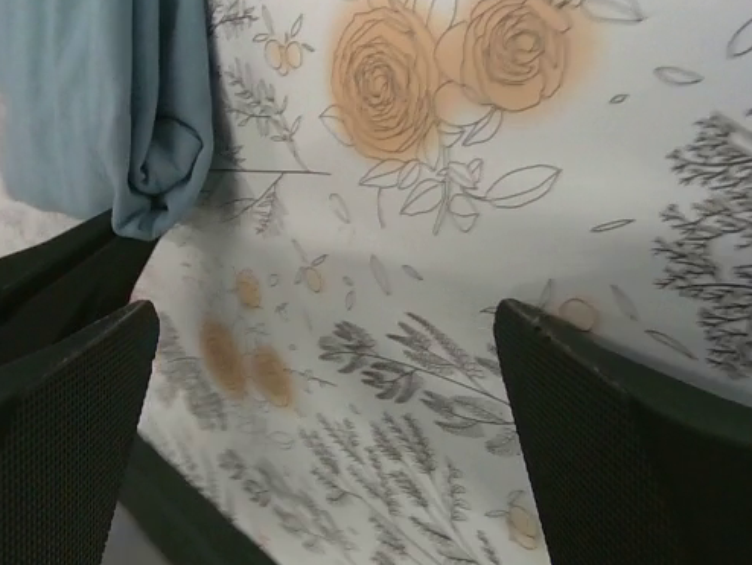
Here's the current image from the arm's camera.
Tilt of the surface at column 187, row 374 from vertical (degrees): 90
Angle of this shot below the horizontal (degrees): 40
